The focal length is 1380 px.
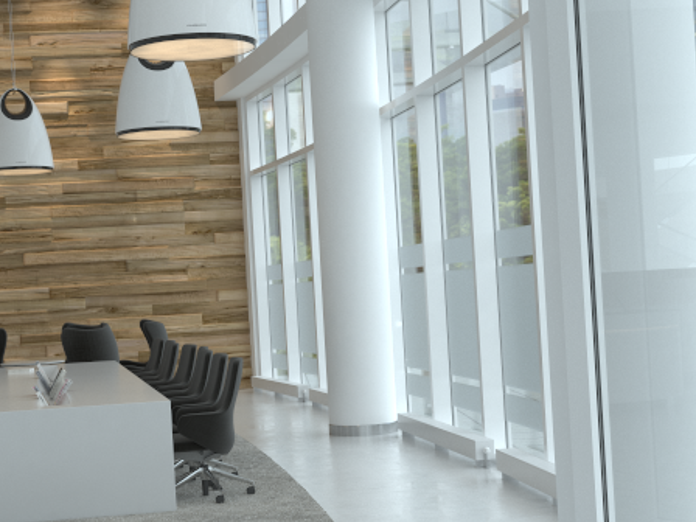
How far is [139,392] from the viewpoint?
998 cm

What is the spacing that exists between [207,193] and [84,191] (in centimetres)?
180

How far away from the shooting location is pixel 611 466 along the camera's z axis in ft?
12.9

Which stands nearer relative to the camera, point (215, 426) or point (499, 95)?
point (215, 426)

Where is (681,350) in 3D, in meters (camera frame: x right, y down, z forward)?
(0.90, 0.24, 3.78)

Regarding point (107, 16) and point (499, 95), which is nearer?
point (499, 95)

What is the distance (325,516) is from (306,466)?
8.37 ft

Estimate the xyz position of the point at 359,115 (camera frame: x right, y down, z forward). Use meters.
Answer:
(0.11, -1.39, 13.20)

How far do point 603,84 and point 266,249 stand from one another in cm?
1635

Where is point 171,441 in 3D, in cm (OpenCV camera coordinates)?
(-116, 119, 902)

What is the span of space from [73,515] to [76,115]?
39.4 ft

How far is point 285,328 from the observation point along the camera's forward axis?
18724 mm

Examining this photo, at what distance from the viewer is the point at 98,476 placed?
8908 mm

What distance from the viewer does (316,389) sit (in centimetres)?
1666

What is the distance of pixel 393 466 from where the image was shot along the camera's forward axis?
1080cm

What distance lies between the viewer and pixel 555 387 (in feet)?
13.3

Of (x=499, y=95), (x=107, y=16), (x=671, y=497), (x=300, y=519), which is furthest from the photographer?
(x=107, y=16)

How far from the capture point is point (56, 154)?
19974mm

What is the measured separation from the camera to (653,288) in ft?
12.6

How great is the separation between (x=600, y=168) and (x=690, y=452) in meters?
0.82

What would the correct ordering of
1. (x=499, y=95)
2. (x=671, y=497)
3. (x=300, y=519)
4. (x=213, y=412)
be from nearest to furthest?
(x=671, y=497)
(x=300, y=519)
(x=213, y=412)
(x=499, y=95)

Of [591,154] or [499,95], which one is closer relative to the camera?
[591,154]

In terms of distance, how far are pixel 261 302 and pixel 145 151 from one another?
2815mm
